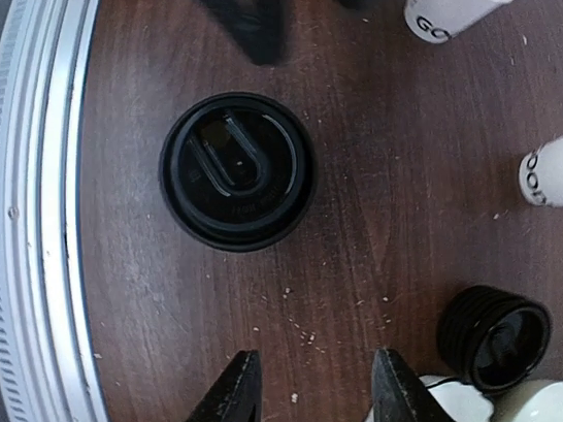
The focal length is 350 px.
### Splitting the picture with one vertical line so the paper cup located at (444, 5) and the black lid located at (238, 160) land on different sides, which side gets the paper cup: right or left?
Right.

### If the camera focused exactly on the black lid, would the paper cup be blurred because it lies in front of the focus or behind the focus?
Behind the focus.

### Which arrow key, left or right, moves a cursor on this image from the black lid toward the paper cup?
Right.

### If the gripper always grabs whichever remaining object is closest to the camera, would it grab the paper cup earlier than the black lid?
No.

